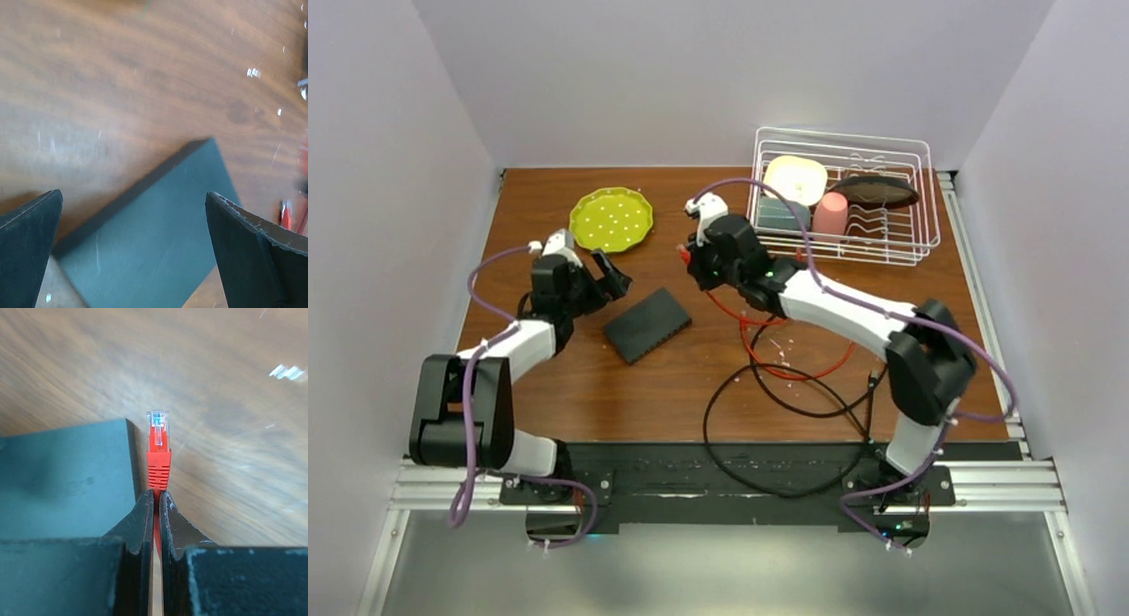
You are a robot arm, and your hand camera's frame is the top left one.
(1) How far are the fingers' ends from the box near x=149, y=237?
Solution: Around 4.8 centimeters
